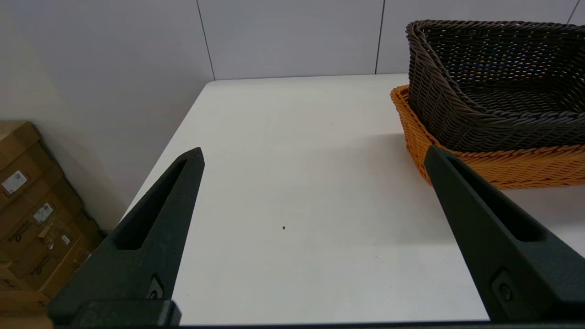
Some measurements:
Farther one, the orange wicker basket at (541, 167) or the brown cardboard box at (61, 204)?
The brown cardboard box is deeper.

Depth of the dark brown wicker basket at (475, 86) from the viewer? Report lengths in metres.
Its depth is about 0.502 m.

